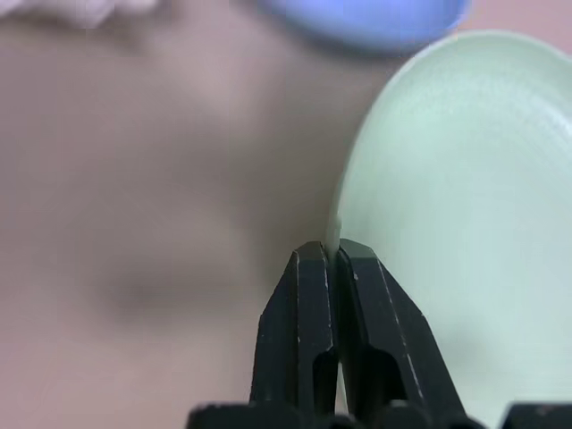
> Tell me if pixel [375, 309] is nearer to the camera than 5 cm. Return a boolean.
false
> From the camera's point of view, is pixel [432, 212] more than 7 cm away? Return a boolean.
true
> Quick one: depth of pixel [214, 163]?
14.3 cm
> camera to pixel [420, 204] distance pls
13.5 cm
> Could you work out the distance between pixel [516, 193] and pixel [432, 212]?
6.1 cm
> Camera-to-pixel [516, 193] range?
16.7 cm
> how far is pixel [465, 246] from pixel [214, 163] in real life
10.9 cm
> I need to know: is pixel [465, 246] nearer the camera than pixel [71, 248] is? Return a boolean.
false
